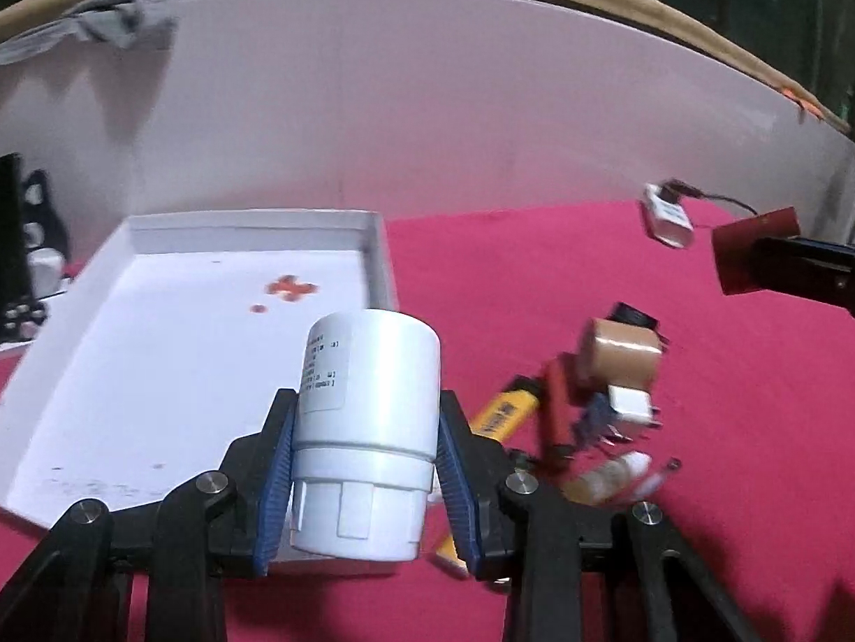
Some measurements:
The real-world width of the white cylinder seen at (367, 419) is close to 1.3 inches.
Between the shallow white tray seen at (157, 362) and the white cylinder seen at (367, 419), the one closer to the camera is the white cylinder.
